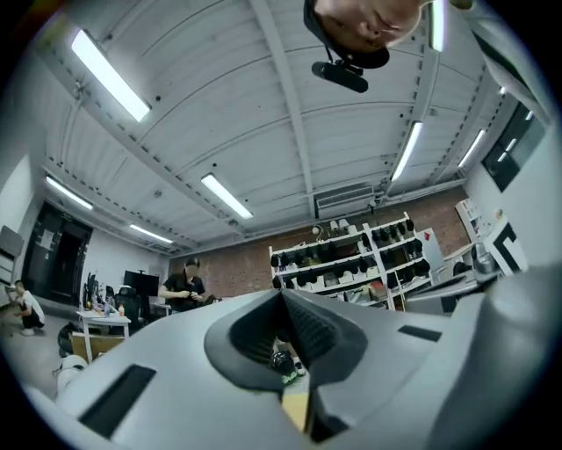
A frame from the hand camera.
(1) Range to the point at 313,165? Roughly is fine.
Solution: 2.09 metres.
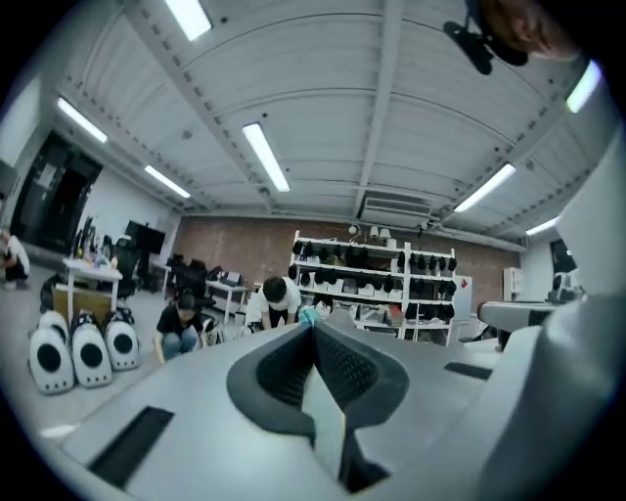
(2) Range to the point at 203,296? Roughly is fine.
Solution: 2.62 metres.
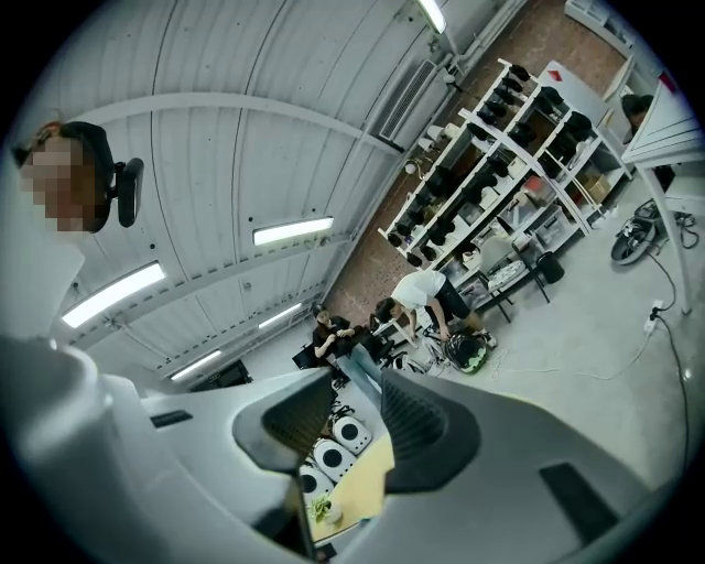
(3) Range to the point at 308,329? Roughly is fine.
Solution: 5.07 metres.
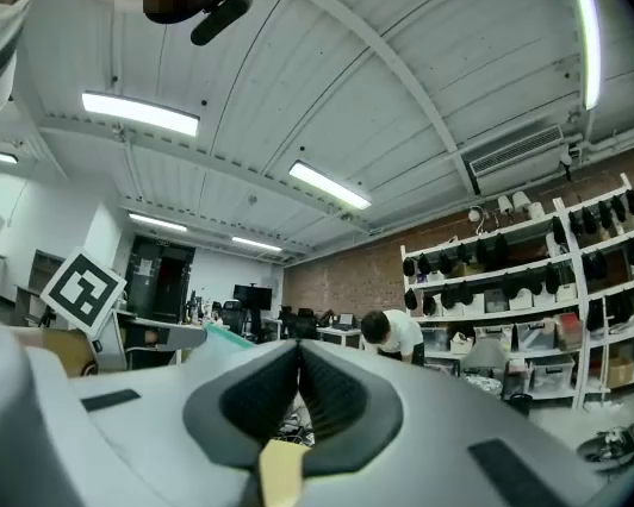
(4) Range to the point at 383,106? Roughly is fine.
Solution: 1.39 metres.
